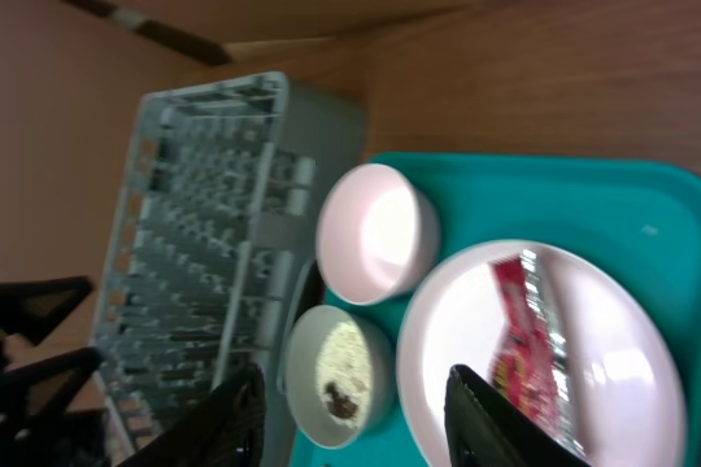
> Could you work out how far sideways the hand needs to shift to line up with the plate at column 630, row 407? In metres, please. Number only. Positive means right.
0.158
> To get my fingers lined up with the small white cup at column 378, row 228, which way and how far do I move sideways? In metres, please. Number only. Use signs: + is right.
0.022
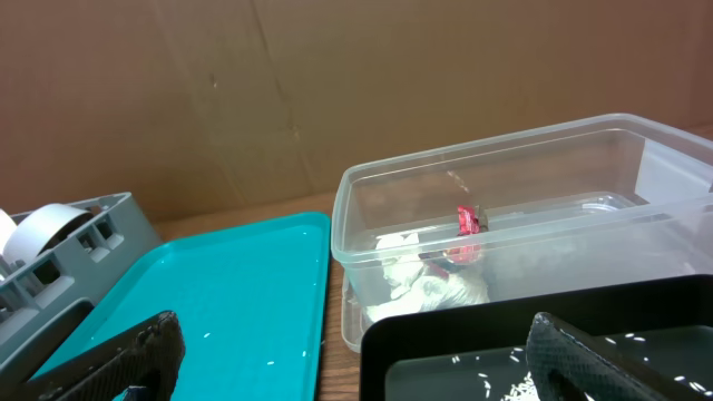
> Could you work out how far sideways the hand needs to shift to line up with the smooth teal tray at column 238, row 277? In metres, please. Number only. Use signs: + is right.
-0.149
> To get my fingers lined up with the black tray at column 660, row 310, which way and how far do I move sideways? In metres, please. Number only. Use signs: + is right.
0.225
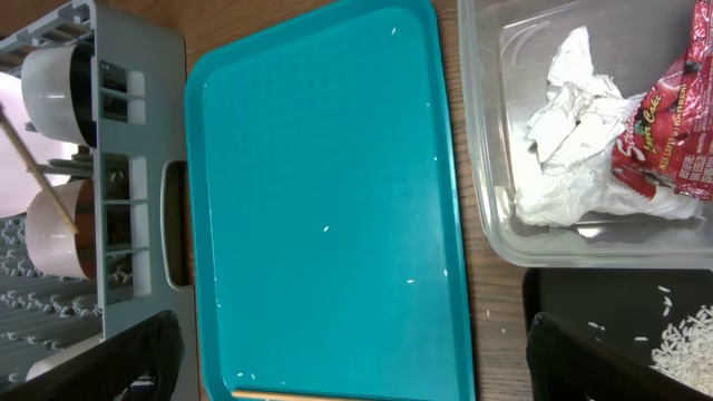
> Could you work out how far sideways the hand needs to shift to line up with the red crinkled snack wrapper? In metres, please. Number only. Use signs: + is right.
0.172
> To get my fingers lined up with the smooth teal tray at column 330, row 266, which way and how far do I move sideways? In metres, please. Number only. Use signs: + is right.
-0.024
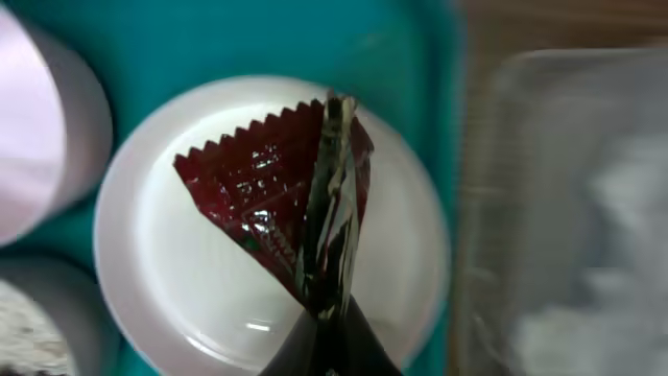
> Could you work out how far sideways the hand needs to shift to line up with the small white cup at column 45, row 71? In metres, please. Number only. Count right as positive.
-0.118
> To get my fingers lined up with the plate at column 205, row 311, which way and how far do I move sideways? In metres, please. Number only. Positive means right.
-0.076
